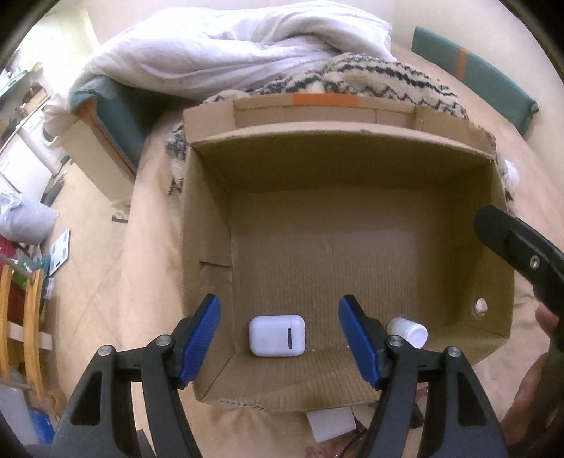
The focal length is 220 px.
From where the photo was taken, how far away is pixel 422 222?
0.220 m

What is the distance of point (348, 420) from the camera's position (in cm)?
14.3

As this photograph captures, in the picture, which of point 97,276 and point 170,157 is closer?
point 170,157

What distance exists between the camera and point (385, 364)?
6.5 centimetres

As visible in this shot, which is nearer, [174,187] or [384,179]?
[384,179]

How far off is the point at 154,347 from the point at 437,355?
11.5 cm

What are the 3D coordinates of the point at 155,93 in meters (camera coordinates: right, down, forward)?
(-0.318, -0.376, 0.397)

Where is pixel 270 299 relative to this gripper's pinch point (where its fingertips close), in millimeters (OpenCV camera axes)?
(-9, 27, 86)

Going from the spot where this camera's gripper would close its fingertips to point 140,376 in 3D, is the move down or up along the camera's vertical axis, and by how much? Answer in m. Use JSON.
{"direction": "down", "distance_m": 0.019}

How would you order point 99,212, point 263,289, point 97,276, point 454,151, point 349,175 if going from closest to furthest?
point 454,151 < point 349,175 < point 263,289 < point 97,276 < point 99,212

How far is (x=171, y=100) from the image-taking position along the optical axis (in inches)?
18.54

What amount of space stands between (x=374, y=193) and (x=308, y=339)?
176mm

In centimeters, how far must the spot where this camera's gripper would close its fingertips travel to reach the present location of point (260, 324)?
8.2

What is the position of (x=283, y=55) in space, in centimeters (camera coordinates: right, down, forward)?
(0.8, -43.1, 37.3)

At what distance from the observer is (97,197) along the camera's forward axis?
1.015 meters

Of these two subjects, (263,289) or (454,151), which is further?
(263,289)

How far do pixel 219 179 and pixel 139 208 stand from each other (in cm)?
22.2

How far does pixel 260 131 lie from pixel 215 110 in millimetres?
109

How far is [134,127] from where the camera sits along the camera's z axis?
0.348 m

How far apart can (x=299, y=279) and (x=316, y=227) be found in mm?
57

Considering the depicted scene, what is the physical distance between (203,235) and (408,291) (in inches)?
8.52

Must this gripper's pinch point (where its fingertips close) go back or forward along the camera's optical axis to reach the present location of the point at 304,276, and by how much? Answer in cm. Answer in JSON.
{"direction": "forward", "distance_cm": 8.9}

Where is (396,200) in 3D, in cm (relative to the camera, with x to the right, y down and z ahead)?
(13.6, -4.6, 22.6)

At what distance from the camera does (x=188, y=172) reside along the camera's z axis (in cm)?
13.3

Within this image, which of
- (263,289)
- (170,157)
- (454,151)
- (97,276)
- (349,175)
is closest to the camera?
(454,151)

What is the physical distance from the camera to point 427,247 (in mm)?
215

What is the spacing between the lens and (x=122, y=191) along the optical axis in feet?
2.354
